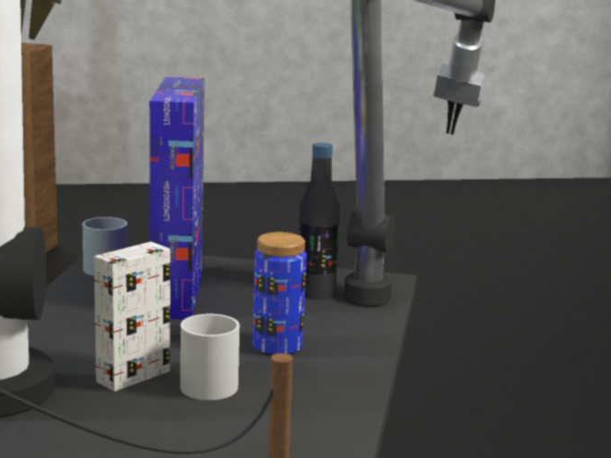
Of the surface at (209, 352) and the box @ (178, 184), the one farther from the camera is the box @ (178, 184).
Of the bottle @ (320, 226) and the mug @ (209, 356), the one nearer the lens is the mug.
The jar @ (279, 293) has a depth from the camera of 141 centimeters.
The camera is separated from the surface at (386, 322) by 157 centimeters.
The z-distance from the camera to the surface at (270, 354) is 144 centimeters.
